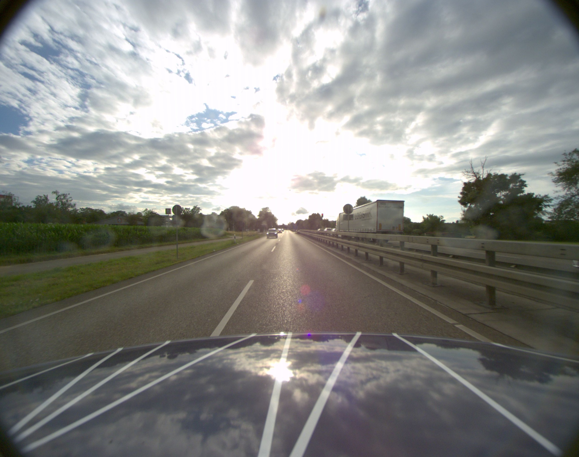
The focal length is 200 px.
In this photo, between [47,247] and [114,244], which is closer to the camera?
[47,247]

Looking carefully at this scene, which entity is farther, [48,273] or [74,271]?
[74,271]

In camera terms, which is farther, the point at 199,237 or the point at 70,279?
the point at 199,237

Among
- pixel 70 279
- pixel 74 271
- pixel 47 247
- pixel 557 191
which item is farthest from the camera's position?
pixel 557 191

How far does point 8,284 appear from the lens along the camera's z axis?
701cm

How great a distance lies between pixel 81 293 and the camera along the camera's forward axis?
5.83 m

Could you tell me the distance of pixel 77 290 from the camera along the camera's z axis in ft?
20.2

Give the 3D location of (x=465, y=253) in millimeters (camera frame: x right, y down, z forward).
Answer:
(3315, 426, 3849)

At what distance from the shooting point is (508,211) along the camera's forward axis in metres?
16.8

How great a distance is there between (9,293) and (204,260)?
653 cm

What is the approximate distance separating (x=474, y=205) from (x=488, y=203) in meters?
2.48

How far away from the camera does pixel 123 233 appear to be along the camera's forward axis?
60.9ft

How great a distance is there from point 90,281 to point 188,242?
20517 mm

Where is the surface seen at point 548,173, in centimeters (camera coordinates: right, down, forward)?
(1770, -392, 1398)

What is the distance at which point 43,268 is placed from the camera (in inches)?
396

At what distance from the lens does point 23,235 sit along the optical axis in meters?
11.3

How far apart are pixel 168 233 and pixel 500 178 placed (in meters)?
33.8

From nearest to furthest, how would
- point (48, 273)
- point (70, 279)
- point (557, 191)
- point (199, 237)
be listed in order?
point (70, 279) → point (48, 273) → point (557, 191) → point (199, 237)

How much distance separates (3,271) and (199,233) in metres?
23.4

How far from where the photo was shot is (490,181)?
17702 mm

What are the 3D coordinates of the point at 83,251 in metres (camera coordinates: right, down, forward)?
(-14.02, 1.42, 13.79)

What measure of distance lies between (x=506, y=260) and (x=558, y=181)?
60.8ft

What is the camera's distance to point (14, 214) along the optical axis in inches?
2542
